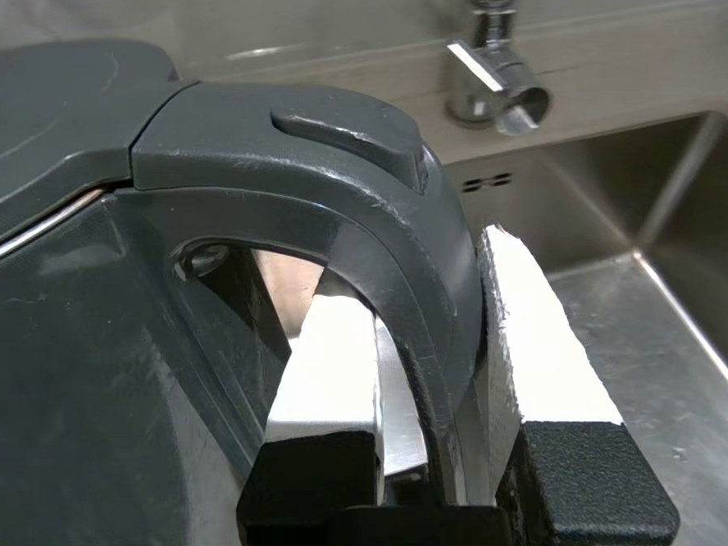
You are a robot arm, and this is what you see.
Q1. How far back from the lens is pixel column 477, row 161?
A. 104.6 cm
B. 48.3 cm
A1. B. 48.3 cm

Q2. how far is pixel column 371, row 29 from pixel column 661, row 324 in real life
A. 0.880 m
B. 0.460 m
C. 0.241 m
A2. B. 0.460 m

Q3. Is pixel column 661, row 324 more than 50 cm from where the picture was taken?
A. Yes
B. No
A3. A. Yes

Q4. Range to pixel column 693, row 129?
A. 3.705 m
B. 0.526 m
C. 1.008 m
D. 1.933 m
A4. B. 0.526 m

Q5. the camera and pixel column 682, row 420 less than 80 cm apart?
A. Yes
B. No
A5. A. Yes

